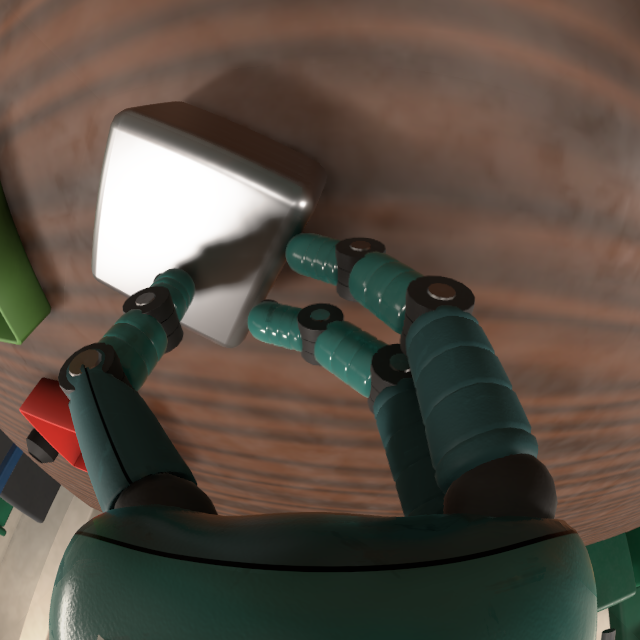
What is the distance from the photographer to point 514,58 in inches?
3.78

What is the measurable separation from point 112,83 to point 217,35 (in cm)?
6.7

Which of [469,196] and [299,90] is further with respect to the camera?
[469,196]

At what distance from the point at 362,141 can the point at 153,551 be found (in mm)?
159

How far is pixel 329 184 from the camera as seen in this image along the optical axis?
151 mm

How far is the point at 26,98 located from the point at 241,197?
200 millimetres

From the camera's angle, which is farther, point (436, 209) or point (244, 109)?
point (436, 209)

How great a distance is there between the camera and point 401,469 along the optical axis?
68 mm

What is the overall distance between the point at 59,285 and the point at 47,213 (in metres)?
0.07

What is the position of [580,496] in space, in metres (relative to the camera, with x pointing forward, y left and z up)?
(0.375, -0.448, -0.303)

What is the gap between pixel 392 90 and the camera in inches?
4.65

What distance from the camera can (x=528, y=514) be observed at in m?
0.03

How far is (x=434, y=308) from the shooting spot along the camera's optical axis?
0.07 metres

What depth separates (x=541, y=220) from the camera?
0.469ft

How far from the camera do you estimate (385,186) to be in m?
0.15

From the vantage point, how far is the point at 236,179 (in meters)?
0.10

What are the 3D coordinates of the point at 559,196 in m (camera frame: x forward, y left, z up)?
(0.133, -0.128, 0.066)

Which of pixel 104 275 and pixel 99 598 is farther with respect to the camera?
pixel 104 275

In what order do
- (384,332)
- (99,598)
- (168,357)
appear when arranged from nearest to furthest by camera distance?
(99,598) → (384,332) → (168,357)

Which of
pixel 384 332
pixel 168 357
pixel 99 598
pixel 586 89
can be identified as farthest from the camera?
pixel 168 357

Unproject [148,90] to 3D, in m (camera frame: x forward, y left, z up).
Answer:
(0.123, 0.089, 0.119)

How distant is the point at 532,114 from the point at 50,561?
508.6 centimetres

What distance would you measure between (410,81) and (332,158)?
0.05m
